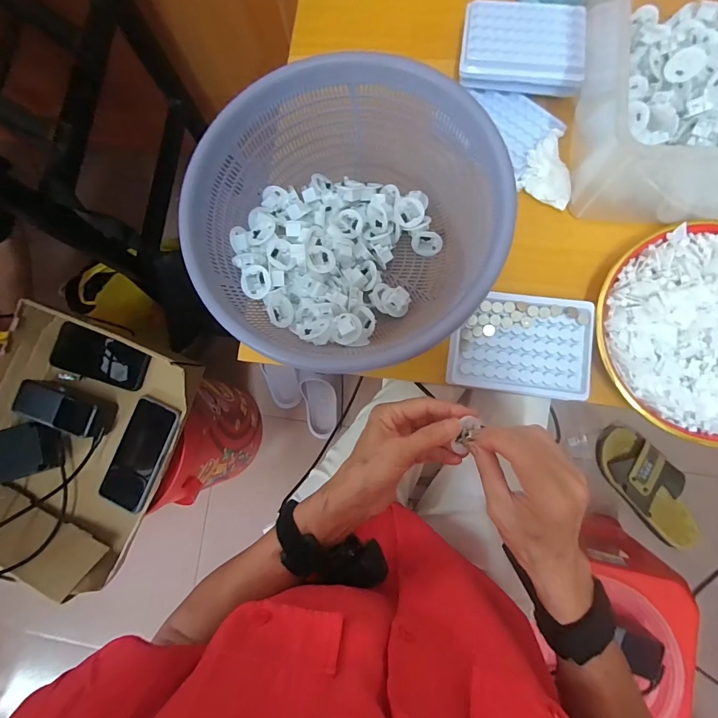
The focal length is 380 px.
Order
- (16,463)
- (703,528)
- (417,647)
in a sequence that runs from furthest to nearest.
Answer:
1. (703,528)
2. (16,463)
3. (417,647)

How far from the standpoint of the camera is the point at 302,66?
0.350m

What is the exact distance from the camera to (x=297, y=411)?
965 mm

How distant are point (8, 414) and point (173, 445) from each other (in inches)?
10.48

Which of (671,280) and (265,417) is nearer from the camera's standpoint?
(671,280)

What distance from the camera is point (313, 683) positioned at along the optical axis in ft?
0.687

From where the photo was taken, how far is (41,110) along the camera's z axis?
484 mm

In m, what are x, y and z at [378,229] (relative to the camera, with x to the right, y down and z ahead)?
(0.022, -0.142, 0.414)

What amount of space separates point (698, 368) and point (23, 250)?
91.8 centimetres

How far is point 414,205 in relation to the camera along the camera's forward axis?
1.332 feet

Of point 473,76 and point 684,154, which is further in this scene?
point 473,76

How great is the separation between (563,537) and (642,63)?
0.493 metres

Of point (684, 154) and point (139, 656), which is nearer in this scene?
point (139, 656)

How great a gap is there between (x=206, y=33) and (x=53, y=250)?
58.7cm

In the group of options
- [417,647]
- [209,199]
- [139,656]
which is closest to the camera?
[139,656]

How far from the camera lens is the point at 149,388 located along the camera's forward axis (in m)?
0.585

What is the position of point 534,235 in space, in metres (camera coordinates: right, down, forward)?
(0.201, -0.141, 0.432)

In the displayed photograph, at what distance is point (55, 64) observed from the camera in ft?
1.624

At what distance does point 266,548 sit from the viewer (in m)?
0.313

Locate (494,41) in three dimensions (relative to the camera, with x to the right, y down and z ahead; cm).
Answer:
(14.3, -33.6, 40.0)

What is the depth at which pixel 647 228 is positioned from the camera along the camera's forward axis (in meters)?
0.404

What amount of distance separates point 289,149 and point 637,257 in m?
0.382

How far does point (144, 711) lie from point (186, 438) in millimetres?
405
